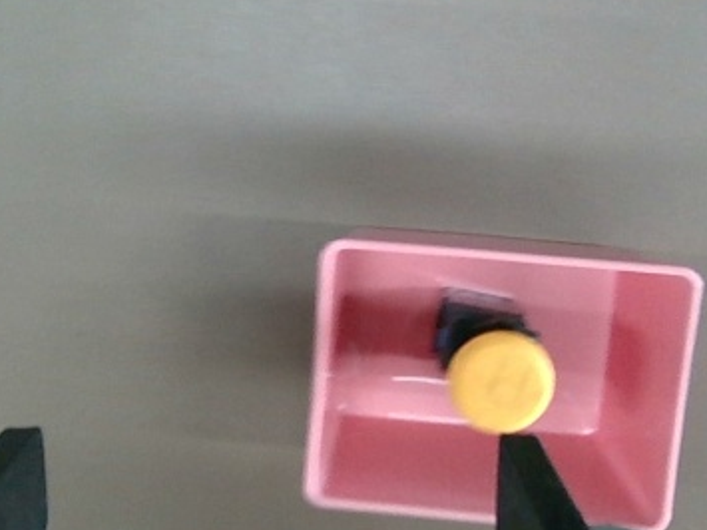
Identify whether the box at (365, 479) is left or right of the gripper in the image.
Hmm, right.

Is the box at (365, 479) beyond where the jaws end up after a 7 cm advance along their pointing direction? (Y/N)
Y.

